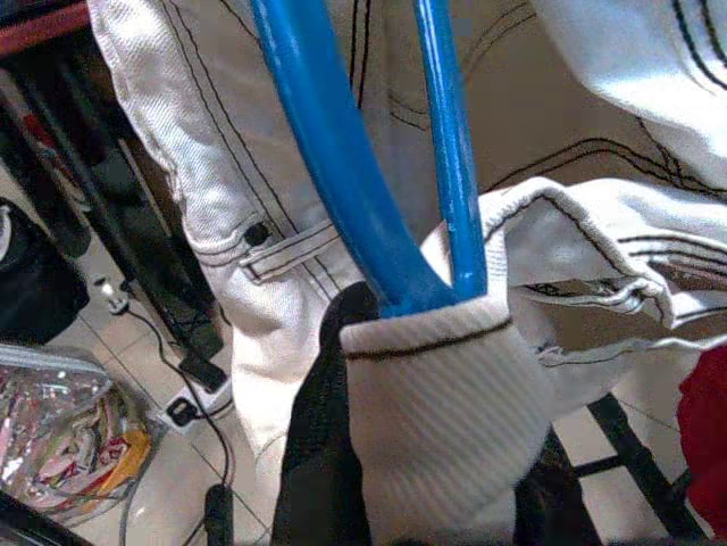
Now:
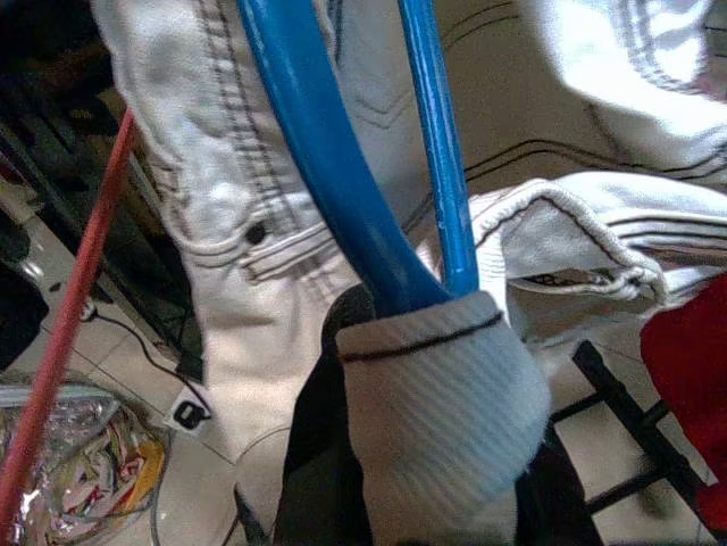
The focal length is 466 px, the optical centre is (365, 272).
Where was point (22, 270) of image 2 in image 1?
[74, 263]
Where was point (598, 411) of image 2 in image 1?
[616, 476]
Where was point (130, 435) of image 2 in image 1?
[120, 420]
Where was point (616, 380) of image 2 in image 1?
[641, 445]
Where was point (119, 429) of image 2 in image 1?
[110, 411]
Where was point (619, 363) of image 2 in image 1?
[648, 427]
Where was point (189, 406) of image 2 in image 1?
[183, 403]
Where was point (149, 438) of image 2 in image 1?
[140, 428]
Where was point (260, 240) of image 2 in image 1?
moved
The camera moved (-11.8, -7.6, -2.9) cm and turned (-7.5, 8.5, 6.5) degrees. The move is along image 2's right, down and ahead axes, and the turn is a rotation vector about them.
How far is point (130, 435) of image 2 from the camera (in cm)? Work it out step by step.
In image 1: (120, 420)
Lens distortion: small
With the camera's turn undone = (120, 420) rotated by (7.5, -8.5, -6.5) degrees = (52, 397)
Disparity in x = 52 - 130 = -78 px
Pixels from centre = 52 - 365 = -313 px
Depth = (focal length * move right - pixels from centre * move ahead) / disparity = (466 * (-11.8) - (-313) * (-2.9)) / (-78) = (-5498.8 - 907.7) / (-78) = -6406.5 / (-78) = 82.1 cm
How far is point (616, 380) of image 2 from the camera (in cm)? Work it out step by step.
In image 1: (641, 445)
Lens distortion: small
With the camera's turn undone = (641, 445) rotated by (7.5, -8.5, -6.5) degrees = (560, 344)
Disparity in x = 560 - 616 = -56 px
Pixels from centre = 560 - 365 = 195 px
Depth = (focal length * move right - pixels from centre * move ahead) / disparity = (466 * (-11.8) - 195 * (-2.9)) / (-56) = (-5498.8 - (-565.5)) / (-56) = -4933.3 / (-56) = 88.1 cm
